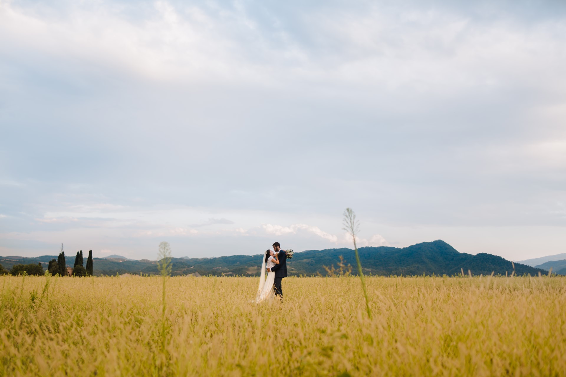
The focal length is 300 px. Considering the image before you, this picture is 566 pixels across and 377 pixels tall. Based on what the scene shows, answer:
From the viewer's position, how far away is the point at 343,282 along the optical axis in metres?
13.0

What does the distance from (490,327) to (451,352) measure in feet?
2.68

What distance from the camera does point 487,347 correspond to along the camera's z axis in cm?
327

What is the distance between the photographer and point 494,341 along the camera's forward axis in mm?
3418

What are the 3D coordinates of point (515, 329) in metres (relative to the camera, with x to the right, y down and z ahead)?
(2.97, 1.80, 3.78)

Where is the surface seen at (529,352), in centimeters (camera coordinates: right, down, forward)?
(270, 179, 322)

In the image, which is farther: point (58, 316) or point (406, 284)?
point (406, 284)

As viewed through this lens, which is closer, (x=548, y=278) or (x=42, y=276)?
(x=548, y=278)

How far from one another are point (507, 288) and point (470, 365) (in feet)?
17.8

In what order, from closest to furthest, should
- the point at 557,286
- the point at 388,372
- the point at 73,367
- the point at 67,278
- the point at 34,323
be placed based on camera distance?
the point at 388,372 < the point at 73,367 < the point at 34,323 < the point at 557,286 < the point at 67,278

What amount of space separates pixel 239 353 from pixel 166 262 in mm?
1361

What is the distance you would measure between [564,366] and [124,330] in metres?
4.90

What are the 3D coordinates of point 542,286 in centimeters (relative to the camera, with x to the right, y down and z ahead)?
(866, 326, 985)

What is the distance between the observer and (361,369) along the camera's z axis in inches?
114

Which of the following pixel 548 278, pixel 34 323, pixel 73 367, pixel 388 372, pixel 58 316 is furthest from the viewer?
pixel 548 278

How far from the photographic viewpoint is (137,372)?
331cm

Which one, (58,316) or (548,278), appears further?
(548,278)

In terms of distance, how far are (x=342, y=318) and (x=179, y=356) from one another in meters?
2.60

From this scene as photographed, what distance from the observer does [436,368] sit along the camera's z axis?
8.15 feet

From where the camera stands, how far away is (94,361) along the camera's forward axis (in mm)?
3674

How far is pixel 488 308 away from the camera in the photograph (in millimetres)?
4559

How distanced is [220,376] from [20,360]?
9.18ft

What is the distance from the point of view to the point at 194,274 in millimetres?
22172
